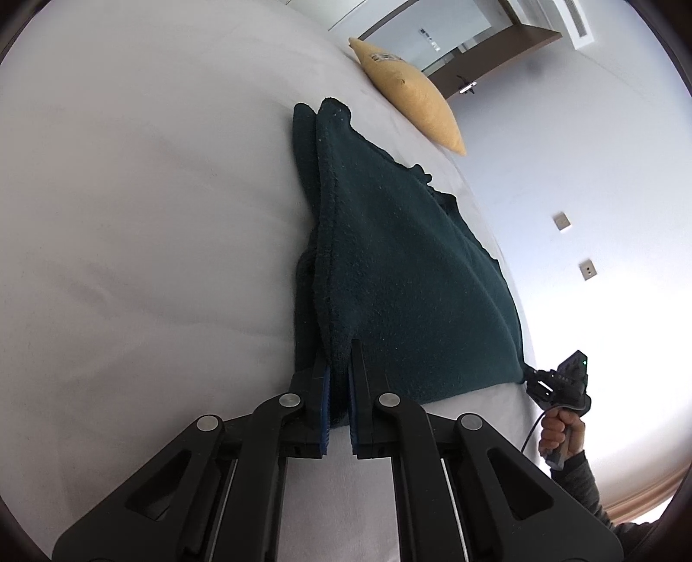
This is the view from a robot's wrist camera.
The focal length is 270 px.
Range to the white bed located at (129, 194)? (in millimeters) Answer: 79 mm from the camera.
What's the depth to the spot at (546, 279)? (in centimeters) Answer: 127.3 cm, roughly.
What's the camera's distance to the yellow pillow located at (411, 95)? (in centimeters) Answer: Looks like 54.6 cm.
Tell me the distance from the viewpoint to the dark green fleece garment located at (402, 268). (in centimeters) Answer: Estimated at 19.1 cm.
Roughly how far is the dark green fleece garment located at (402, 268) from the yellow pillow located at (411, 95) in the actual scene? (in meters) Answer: Close to 0.600 m.
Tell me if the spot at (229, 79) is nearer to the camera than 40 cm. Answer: yes
